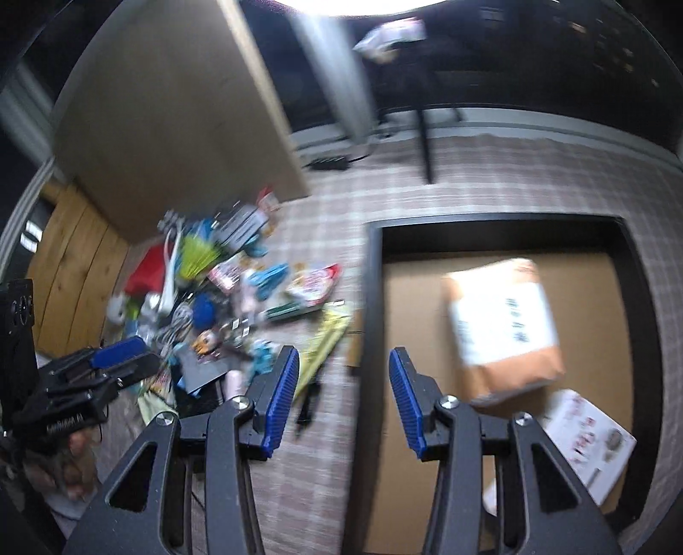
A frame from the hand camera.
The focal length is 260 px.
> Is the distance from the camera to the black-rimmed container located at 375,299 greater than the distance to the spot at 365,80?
no
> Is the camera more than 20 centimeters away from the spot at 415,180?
yes
